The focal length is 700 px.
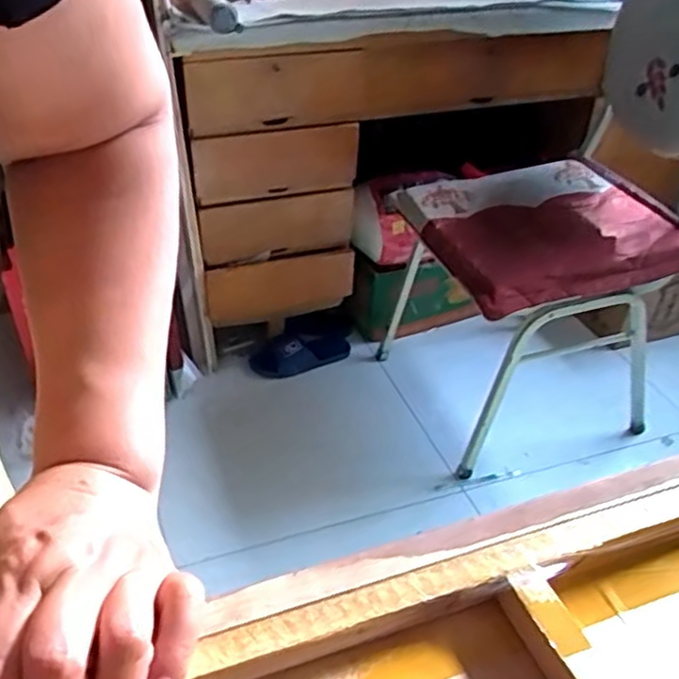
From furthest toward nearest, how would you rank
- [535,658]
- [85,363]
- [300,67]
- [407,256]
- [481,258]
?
[407,256]
[300,67]
[481,258]
[85,363]
[535,658]

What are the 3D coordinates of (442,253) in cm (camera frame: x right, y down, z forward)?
(18.8, -15.7, 130.0)

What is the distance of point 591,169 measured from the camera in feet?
4.873

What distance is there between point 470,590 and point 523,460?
132.9 cm

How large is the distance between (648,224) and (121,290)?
3.959 feet

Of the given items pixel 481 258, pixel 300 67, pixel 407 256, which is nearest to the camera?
pixel 481 258

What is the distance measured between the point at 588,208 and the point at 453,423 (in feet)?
1.713

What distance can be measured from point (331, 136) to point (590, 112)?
70.4 centimetres

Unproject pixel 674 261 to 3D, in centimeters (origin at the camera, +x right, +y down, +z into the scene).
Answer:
(57.9, -13.4, 123.8)

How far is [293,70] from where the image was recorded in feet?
4.592

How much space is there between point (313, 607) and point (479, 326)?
1.543 meters

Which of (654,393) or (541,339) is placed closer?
(654,393)

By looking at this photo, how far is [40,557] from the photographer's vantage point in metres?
0.250

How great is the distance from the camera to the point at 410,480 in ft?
4.784

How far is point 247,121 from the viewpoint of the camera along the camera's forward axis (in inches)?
56.75

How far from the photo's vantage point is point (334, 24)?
1.400 meters

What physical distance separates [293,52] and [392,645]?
133.1cm

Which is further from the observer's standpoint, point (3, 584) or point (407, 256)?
point (407, 256)

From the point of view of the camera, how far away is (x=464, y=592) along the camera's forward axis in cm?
28.8

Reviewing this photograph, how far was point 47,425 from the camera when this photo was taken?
1.064 ft

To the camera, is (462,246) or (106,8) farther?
(462,246)

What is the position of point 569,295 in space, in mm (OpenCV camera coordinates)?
(386, -74, 1196)

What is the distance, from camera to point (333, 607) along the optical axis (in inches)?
10.89
